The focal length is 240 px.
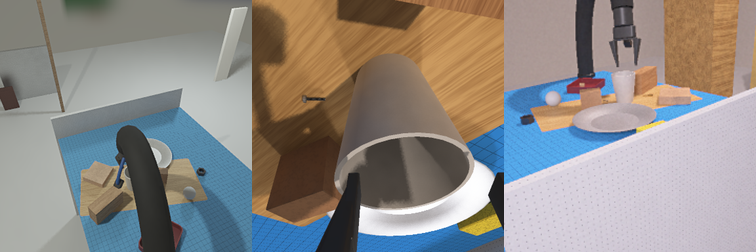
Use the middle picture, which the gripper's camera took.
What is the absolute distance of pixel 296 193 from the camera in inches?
9.26

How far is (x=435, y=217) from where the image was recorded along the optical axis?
42.6 centimetres

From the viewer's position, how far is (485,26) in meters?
0.188

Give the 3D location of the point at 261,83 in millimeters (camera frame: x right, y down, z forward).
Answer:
(-105, -38, 215)

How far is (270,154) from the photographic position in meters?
0.287

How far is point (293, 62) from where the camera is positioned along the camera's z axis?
20.1cm

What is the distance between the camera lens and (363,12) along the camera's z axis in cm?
17.5

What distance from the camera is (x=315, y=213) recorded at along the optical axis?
25.4 cm

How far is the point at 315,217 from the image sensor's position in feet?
1.376

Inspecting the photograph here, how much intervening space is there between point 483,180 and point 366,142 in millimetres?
268

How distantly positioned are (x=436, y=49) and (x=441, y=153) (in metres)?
0.088

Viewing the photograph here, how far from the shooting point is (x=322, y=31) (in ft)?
0.604

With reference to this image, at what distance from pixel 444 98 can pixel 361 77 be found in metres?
0.096

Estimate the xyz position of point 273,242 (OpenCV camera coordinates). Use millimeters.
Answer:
(-215, 240, 490)

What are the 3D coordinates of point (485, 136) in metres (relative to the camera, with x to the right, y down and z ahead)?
(0.133, 0.012, 0.288)

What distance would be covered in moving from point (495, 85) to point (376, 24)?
0.132m
